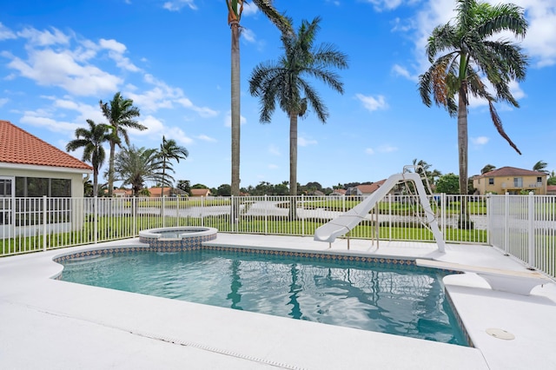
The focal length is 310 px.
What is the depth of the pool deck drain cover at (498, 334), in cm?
358.0
